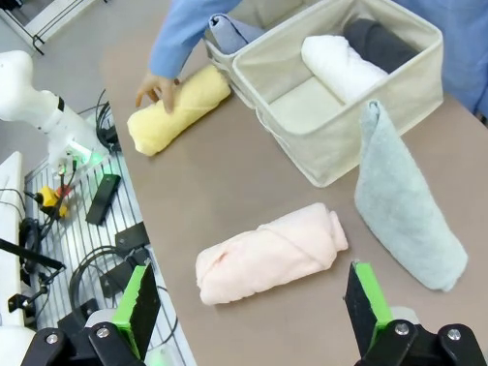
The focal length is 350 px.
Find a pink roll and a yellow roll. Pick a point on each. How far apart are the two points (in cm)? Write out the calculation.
Pink roll: at (296, 246), depth ≈ 44.4 cm
Yellow roll: at (152, 127), depth ≈ 67.2 cm
Gap in the image plane ≈ 31.1 cm
Depth gap = 67.2 − 44.4 = 22.8 cm
Total distance = √(gap in the image plane² + depth gap²) = √(31.1² + 22.8²) = 38.6 cm
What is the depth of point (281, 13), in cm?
76.5
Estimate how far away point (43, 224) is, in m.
0.94
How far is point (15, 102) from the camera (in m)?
0.74
